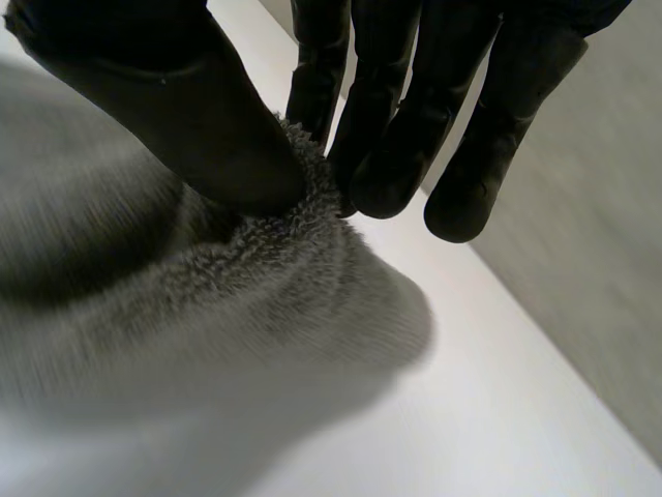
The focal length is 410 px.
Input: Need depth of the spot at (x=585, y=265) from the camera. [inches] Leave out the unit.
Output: 21.3
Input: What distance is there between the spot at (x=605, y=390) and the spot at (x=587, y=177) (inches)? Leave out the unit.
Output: 11.4
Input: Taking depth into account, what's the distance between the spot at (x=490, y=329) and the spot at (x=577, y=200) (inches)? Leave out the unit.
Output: 8.3
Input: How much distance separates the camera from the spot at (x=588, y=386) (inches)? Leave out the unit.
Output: 21.8
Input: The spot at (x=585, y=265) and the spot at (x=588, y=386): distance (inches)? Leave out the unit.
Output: 6.6
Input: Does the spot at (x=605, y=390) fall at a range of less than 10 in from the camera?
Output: no
